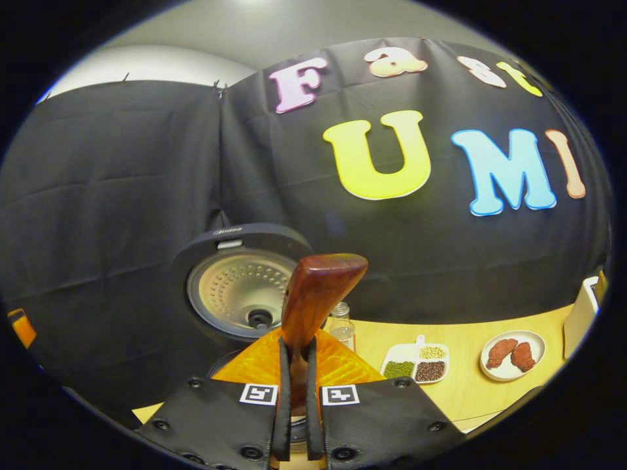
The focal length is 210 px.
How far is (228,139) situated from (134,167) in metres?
0.548

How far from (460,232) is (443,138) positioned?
0.356 metres

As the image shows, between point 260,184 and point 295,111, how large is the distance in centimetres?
42.8

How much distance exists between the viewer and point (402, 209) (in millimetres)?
630

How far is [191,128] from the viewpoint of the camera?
2.994 ft

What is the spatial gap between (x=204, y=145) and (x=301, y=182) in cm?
67.9

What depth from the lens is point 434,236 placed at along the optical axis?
0.587 m

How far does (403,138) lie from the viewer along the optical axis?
1.908 feet

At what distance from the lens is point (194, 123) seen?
0.927 meters

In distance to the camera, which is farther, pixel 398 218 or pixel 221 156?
pixel 221 156

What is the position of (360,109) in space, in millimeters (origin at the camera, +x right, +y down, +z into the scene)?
(188, -543, 648)

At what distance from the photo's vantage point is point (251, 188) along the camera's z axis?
93.5cm

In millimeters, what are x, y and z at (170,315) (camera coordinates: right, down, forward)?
(-628, 405, 691)

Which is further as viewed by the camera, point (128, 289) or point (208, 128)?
point (208, 128)

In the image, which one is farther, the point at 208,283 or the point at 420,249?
the point at 420,249

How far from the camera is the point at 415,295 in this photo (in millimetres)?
625

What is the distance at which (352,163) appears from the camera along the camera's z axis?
2.250ft

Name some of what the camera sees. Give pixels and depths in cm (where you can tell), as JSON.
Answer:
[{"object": "wooden table", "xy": [468, 385]}, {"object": "wooden spoon", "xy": [317, 297], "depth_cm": 8.5}, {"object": "pale container", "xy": [582, 313]}, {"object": "small glass bottle", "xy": [342, 326]}]
